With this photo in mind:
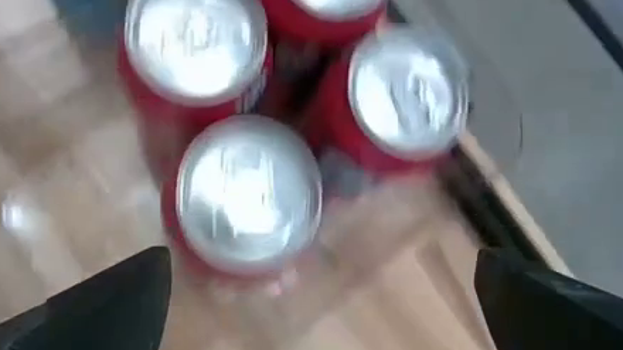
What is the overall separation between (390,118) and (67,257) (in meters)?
0.201

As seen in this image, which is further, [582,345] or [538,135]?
[538,135]

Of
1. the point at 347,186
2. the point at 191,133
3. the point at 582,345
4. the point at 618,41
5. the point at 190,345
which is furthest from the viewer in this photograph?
the point at 618,41

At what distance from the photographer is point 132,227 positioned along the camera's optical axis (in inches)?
10.72

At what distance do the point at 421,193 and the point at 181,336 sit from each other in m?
0.187

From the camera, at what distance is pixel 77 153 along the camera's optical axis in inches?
10.76

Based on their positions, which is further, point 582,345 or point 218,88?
point 218,88

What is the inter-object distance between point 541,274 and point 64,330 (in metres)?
0.085

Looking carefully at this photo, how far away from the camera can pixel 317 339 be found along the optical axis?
0.287 metres

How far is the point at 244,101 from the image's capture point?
0.183 meters

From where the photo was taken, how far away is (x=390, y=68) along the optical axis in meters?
0.194

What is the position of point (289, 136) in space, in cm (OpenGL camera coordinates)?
(-0.9, 1.5, -17.7)

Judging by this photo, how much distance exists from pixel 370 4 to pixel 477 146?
0.172 m

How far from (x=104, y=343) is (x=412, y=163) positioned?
150mm

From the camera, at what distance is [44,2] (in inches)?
11.38

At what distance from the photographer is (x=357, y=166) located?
0.208 metres

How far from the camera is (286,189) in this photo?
171 mm

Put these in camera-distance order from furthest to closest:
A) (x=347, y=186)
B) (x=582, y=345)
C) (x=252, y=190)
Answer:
(x=347, y=186) → (x=252, y=190) → (x=582, y=345)

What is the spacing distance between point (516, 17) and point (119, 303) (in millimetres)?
1764

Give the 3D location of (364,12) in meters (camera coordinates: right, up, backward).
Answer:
(0.022, 0.069, -0.199)

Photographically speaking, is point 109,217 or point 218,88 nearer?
point 218,88

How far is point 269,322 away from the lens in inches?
11.09

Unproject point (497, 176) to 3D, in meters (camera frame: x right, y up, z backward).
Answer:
(0.131, -0.001, -0.333)
